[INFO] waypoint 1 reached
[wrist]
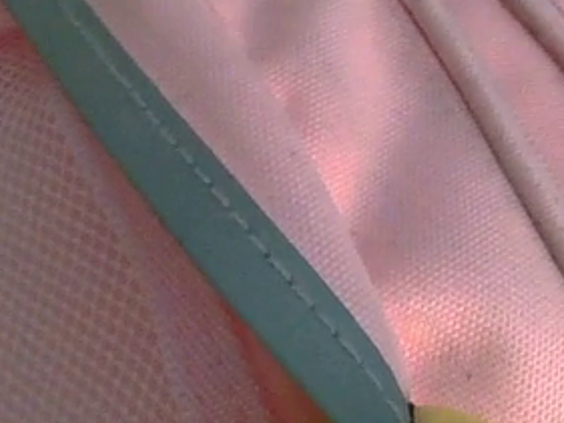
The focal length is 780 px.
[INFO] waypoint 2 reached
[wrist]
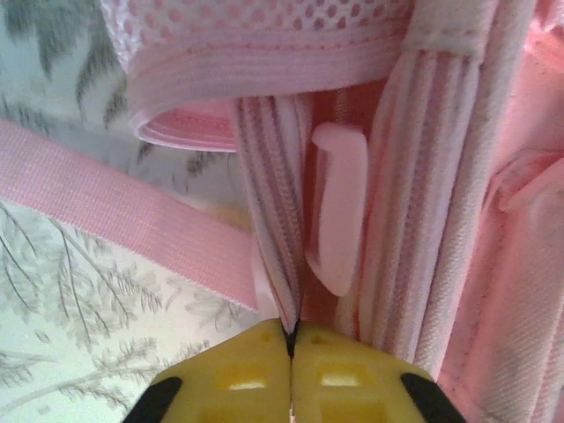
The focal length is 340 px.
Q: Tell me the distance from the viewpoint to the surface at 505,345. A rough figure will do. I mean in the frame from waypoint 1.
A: 114 mm
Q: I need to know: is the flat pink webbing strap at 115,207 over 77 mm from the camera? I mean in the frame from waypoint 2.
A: yes
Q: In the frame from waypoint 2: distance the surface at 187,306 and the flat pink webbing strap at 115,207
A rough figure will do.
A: 61 mm
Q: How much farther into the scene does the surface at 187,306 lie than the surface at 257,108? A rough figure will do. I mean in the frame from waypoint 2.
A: 96 mm
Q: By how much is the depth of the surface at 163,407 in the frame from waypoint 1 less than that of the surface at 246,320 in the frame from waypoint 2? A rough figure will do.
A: 76 mm
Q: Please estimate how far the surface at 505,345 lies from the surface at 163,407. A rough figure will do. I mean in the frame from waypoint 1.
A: 49 mm
